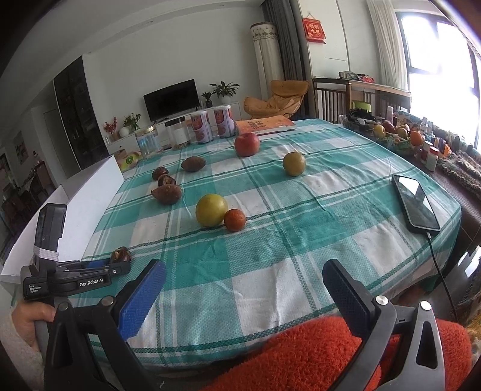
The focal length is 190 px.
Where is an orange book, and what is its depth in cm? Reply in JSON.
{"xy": [276, 124], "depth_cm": 62.9}
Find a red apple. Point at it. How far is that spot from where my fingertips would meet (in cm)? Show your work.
Where the fingertips would meet: pixel (244, 257), depth ≈ 12.9 cm
Red apple: pixel (246, 144), depth ≈ 45.5 cm
Ahead = object depth - fingertip depth = 45.5 - 12.9 = 32.6 cm
Right of the fingertips ≈ 0.7 cm
Down from the fingertips ≈ -19.5 cm
Straight-line distance = sqrt(ahead^2 + right^2 + down^2) = sqrt(32.6^2 + 0.7^2 + (-19.5)^2) = 38.0 cm
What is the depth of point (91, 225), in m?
0.328
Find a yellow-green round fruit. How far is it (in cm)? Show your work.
Position in the image: (211, 208)
Edge pixels: (203, 226), (217, 194)
Apparent size = sqrt((217 - 203)^2 + (226 - 194)^2) = 35 px
Physical size ≈ 5.2 cm
Distance = focal length * physical size / apparent size = 190 * 5.2 / 35 = 28.2 cm
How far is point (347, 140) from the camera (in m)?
0.489
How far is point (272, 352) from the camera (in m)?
0.124
